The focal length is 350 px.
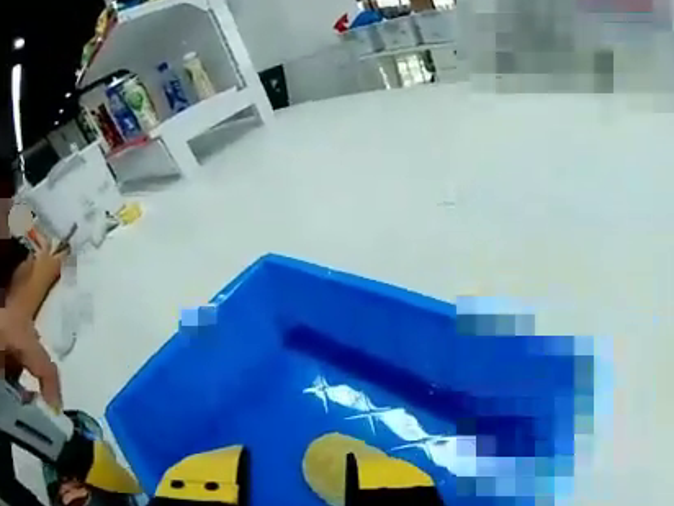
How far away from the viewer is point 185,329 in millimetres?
214

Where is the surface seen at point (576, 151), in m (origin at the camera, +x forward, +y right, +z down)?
(0.397, 0.347, -0.154)

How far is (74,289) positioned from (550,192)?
0.831 meters

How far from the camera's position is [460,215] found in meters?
0.354

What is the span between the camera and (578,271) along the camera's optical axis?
243 millimetres

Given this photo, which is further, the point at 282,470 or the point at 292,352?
the point at 292,352

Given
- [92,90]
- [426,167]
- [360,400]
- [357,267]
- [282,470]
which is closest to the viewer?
[282,470]

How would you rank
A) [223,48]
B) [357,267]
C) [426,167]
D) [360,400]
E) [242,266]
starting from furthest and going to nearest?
[223,48], [426,167], [242,266], [357,267], [360,400]

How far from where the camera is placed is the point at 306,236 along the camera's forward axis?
413 mm

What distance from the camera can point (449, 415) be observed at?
7.34 inches

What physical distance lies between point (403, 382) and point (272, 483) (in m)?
0.108

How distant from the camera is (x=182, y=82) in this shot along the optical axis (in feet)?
3.397

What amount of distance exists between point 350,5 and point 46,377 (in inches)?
119.11

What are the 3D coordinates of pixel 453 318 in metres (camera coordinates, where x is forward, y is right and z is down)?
(0.160, 0.058, 0.031)

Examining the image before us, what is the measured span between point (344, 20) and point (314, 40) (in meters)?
0.290

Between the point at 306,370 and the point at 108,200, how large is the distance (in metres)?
0.927

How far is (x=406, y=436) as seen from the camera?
0.604 feet

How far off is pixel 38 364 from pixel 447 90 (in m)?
0.950

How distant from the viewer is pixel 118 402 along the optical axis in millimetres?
174

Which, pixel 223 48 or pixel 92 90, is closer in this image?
pixel 223 48

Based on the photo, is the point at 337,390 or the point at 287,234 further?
the point at 287,234

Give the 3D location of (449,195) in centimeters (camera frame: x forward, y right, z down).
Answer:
(39.1, 13.3, -6.9)

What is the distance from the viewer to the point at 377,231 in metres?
0.376
